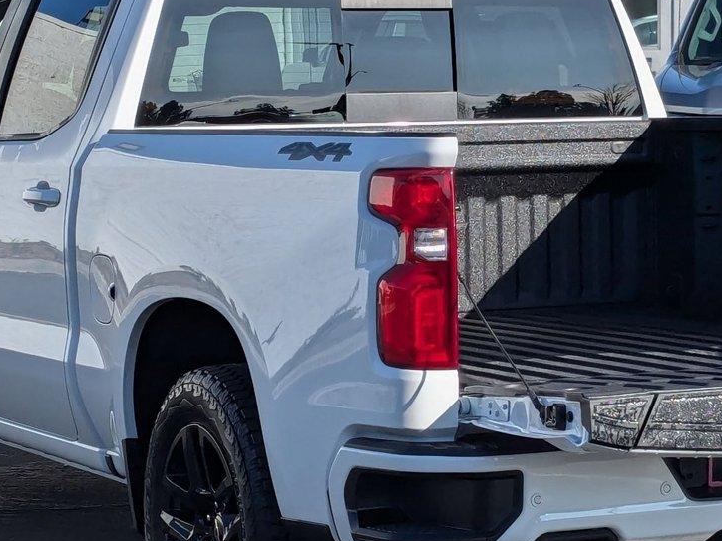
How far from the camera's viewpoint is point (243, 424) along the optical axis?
5106 millimetres

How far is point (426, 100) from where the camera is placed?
656 centimetres

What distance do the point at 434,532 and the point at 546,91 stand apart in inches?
96.8

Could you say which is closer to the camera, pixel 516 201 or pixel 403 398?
pixel 403 398

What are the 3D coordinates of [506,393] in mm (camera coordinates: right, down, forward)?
(328, 278, 4587)

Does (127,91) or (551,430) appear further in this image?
(127,91)

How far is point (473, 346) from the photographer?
5.55 metres

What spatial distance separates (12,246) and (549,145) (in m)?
1.70

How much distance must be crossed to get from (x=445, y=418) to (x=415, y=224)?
0.45 m

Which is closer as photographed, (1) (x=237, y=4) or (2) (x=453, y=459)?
(2) (x=453, y=459)

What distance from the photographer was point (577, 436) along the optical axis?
4333 mm

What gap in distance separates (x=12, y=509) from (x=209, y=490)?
2689mm

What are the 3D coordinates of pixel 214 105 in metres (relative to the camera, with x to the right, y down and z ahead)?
(-0.44, -0.50, 6.17)

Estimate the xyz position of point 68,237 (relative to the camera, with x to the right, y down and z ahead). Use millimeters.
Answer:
(-855, -97, 6018)

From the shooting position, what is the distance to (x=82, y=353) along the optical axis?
19.7 ft

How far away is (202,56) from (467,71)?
93 centimetres

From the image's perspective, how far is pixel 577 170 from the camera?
6201 mm

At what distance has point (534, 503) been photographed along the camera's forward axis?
15.1 feet

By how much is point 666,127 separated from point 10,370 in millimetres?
2194

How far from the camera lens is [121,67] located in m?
6.03

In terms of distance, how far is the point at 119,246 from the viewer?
5.70m
